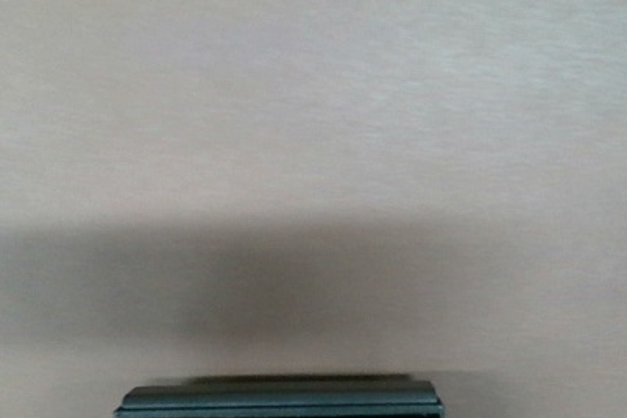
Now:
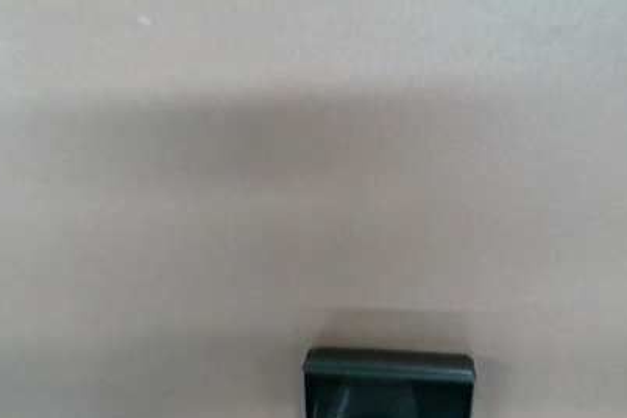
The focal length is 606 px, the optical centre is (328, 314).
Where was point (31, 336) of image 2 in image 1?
out of view
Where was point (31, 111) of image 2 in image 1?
out of view
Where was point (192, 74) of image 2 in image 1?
out of view
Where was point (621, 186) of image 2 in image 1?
out of view
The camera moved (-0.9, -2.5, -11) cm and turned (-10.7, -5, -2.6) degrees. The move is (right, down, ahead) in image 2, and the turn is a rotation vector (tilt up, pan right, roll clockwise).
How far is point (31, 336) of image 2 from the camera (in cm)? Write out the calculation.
Match in image 1: out of view, so can't triangulate
Estimated depth ≈ 27.9 cm
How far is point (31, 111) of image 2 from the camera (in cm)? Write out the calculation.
Match in image 1: out of view, so can't triangulate
Estimated depth ≈ 23.6 cm
